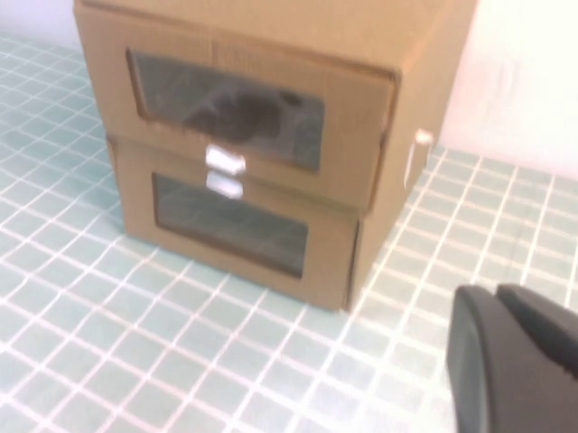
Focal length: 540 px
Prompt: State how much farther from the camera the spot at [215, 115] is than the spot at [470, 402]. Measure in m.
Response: 0.382

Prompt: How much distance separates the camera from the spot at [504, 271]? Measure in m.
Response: 0.619

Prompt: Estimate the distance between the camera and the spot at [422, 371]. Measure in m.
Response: 0.523

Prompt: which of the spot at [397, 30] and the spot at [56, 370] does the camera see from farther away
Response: spot at [56, 370]

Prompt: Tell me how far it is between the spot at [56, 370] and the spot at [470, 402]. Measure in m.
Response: 0.502

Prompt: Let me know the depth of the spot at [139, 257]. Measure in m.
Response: 0.635

